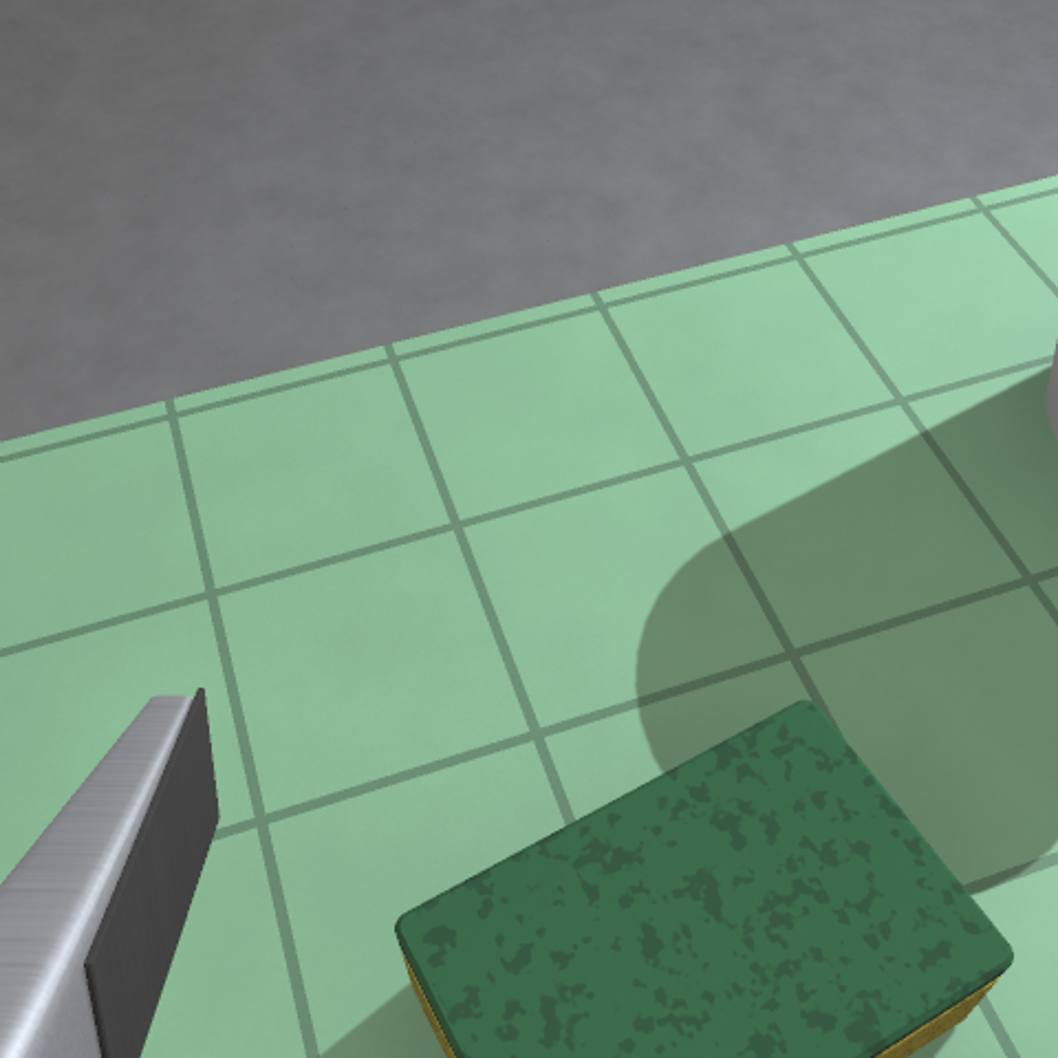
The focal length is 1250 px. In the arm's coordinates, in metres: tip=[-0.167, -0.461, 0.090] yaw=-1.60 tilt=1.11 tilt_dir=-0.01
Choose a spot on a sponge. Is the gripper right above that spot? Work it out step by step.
Sponge: at (713, 920)
Going straight down, the gripper lands at: (675, 1007)
Offset right in the image ≈ 0.008 m
Offset up in the image ≈ 0.014 m
Image right, in the arm's axes = (cos(yaw), sin(yaw)) = (cos(-1.60), sin(-1.60)) = (-0.029, -1.000)
Image up, in the arm's axes = (-sin(yaw), cos(yaw)) = (1.000, -0.029)
Move = offset right · image right + offset up · image up = 0.008 · (-0.029, -1.000) + 0.014 · (1.000, -0.029) = (0.014, -0.008) m
New position = tip + move = (-0.167, -0.461) + (0.014, -0.008) = (-0.153, -0.469) m
Length of the move = √(0.014² + (-0.008)²) = 0.016 m
Lined up (within 0.02 m)? 0.016 < 0.02, so yes
